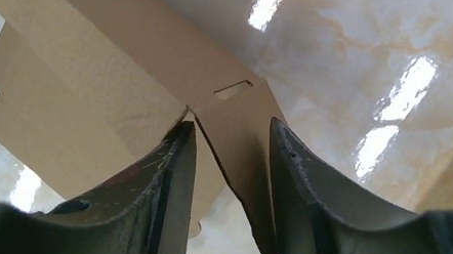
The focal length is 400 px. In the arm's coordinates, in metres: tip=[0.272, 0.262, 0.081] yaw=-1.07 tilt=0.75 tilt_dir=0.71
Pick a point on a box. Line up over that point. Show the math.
Box: pixel (95, 67)
Going straight down, the gripper lands at: (232, 129)
Offset right in the image ≈ -0.042 m
Offset up in the image ≈ 0.024 m
Image right, in the arm's axes = (cos(yaw), sin(yaw)) = (cos(-1.07), sin(-1.07)) = (0.480, -0.877)
Image up, in the arm's axes = (-sin(yaw), cos(yaw)) = (0.877, 0.480)
Move = offset right · image right + offset up · image up = -0.042 · (0.480, -0.877) + 0.024 · (0.877, 0.480) = (0.001, 0.048) m
Goal = tip + move = (0.272, 0.262) + (0.001, 0.048) = (0.273, 0.310) m
Length of the move = √(0.001² + 0.048²) = 0.048 m
Already lined up (within 0.02 m)? 0.048 ≥ 0.02, so no
